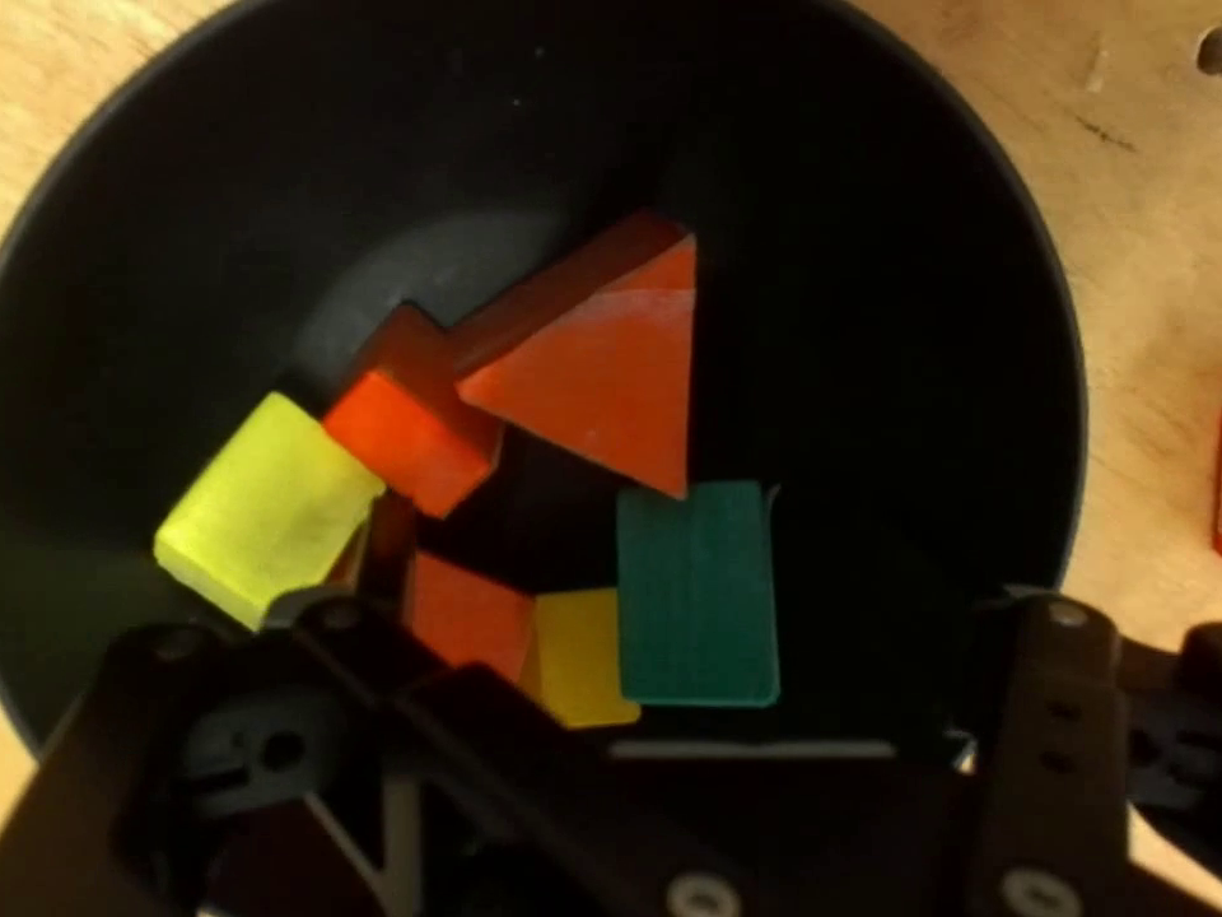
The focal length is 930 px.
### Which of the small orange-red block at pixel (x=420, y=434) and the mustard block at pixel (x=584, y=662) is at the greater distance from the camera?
The mustard block.

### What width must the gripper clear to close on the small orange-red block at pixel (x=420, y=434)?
Close to 2.9 centimeters.

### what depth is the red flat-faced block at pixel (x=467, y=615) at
Looks like 17.8 centimeters.

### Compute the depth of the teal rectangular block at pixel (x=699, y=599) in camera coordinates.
Its depth is about 16.5 centimeters.

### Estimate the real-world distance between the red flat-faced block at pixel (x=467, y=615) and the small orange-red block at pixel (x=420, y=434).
That's roughly 3.8 centimeters.

